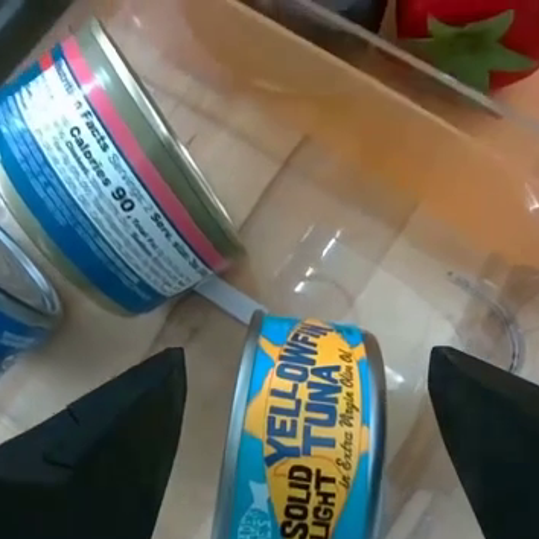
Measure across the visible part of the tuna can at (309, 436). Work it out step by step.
Actual span ≈ 3.3 cm
Edge pixels: (229, 429), (384, 443)
Span in the image = √((384 - 229)² + (443 - 429)²) = 156 px
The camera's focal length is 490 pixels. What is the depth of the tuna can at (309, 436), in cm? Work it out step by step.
Distance from the camera = focal length · actual span / span in the image = 490 · 3.3 / 156 = 10.4 cm
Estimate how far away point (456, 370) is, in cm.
9.4
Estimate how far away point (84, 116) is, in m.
0.119
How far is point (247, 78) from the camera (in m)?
0.196
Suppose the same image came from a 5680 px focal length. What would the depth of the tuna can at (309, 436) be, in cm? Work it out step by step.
Distance from the camera = focal length · actual span / span in the image = 5680 · 3.3 / 156 = 120.2 cm
